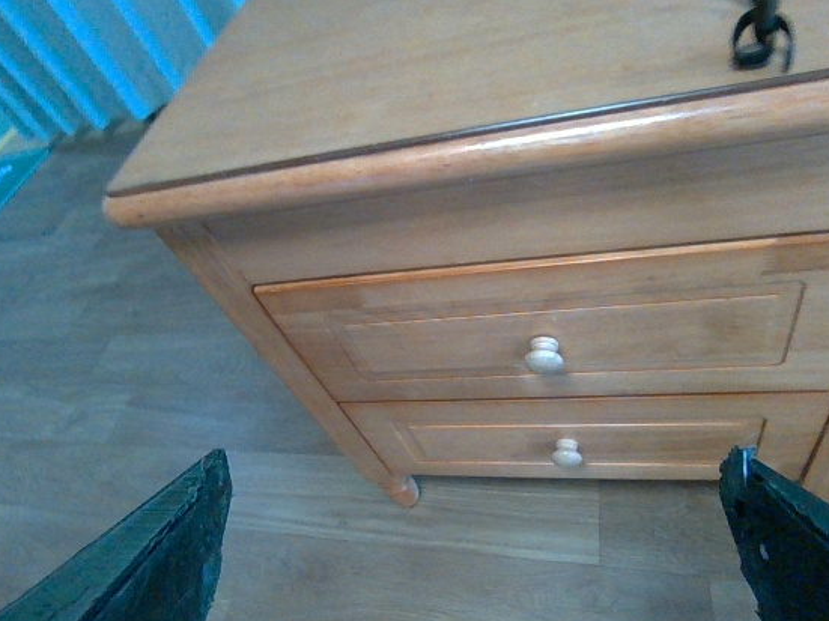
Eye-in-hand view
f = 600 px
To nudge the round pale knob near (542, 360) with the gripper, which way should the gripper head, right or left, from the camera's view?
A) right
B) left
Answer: A) right
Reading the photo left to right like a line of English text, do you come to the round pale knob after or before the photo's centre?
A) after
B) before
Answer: A) after
